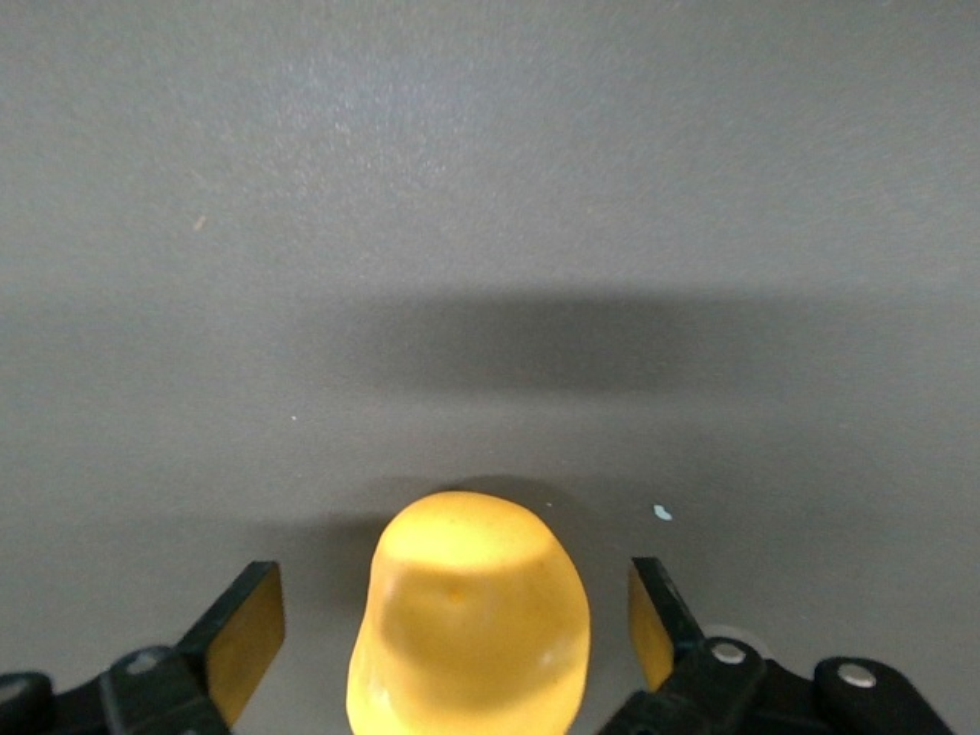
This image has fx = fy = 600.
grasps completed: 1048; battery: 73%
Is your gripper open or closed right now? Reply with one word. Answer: Open
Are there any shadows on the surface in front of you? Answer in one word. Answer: Yes
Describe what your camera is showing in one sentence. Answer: A smooth, rounded yellow object sits on a plain grey surface between the two black fingers of my gripper.
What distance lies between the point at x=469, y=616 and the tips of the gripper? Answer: 1.7 centimeters.
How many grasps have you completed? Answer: I have completed 1048 grasps.
